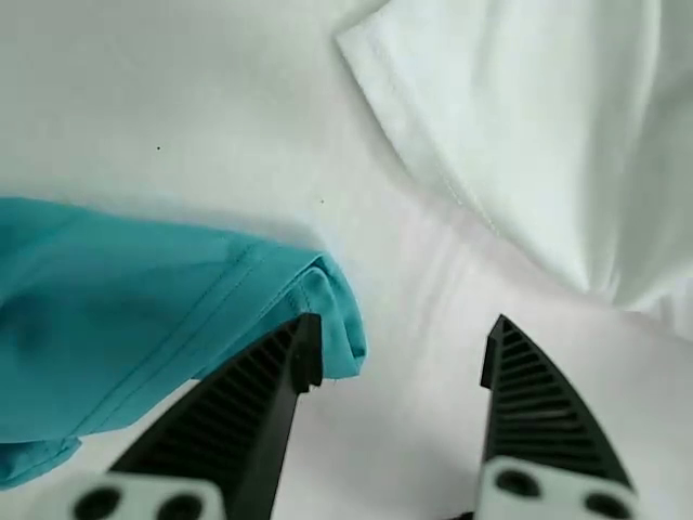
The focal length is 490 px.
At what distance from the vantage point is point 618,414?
0.232 metres

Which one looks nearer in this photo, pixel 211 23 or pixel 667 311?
pixel 211 23

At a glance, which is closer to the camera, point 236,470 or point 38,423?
point 236,470

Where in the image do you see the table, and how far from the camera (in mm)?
(142, 98), 175 mm

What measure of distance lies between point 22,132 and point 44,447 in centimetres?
14.2

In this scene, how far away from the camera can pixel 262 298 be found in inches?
7.55

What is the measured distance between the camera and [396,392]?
0.745ft

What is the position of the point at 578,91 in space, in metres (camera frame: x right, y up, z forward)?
(0.083, 0.061, 0.176)

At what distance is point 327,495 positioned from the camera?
0.252 meters

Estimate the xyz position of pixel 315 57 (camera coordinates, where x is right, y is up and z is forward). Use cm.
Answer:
(-1.1, 7.1, 17.2)

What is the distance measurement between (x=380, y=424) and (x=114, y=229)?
14.6 cm

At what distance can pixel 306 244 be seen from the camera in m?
0.199

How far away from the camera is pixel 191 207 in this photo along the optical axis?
0.633ft

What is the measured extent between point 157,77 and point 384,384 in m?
0.157

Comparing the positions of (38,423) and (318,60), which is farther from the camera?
(38,423)

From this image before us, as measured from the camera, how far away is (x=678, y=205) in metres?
0.192

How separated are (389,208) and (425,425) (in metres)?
0.110

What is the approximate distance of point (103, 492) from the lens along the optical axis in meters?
0.073
